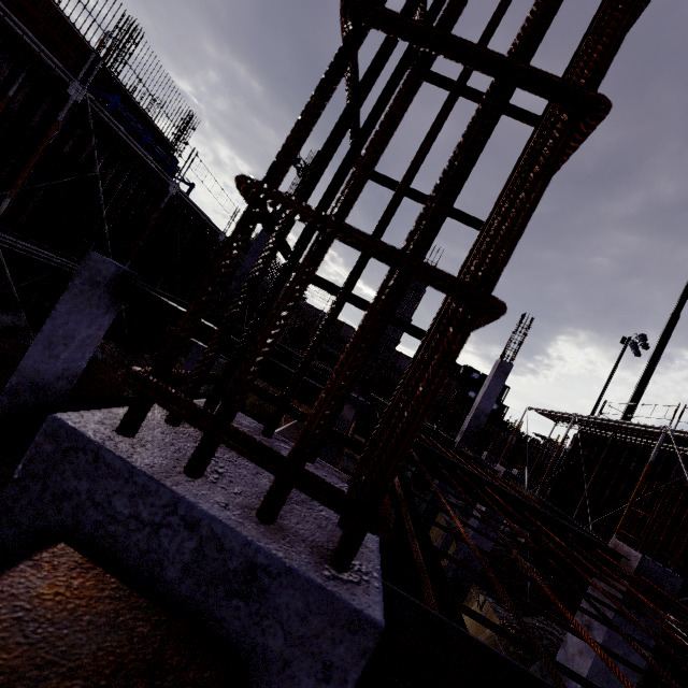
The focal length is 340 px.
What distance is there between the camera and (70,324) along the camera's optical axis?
5953 millimetres

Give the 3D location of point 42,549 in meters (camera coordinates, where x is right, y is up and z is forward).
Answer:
(-0.44, -0.30, 0.50)

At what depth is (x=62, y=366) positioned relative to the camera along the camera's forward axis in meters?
6.02

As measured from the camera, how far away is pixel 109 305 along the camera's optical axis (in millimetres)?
6301

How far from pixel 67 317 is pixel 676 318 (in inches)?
801

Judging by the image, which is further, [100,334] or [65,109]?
[65,109]

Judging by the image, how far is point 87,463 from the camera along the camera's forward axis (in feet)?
1.77

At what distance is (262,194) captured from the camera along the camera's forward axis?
2.00 feet

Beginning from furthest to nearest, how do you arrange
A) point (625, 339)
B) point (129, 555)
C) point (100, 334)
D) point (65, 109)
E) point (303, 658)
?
point (625, 339) → point (65, 109) → point (100, 334) → point (129, 555) → point (303, 658)

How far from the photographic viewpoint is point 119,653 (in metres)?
0.42

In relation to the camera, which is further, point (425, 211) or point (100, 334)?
point (100, 334)

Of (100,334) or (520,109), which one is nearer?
(520,109)

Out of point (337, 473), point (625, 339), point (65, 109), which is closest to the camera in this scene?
point (337, 473)

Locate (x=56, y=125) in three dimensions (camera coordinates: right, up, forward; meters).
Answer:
(-6.63, 5.04, 7.93)

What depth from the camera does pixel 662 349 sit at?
46.4ft

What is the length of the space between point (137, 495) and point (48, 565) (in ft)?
0.43

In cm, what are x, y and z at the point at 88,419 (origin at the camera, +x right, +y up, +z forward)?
(-44, -13, 60)

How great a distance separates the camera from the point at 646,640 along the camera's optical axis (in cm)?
480

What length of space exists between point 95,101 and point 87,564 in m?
11.6

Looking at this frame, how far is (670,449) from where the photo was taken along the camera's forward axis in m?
10.4

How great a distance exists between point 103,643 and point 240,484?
0.90 feet

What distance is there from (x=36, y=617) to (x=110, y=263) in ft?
22.8

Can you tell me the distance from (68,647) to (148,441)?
295 mm
